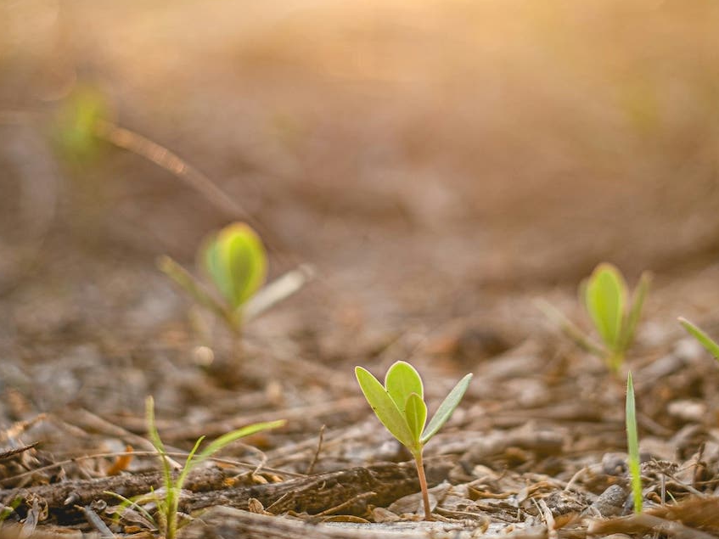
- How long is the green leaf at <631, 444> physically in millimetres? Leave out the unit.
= 27
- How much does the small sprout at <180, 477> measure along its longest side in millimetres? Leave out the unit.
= 36
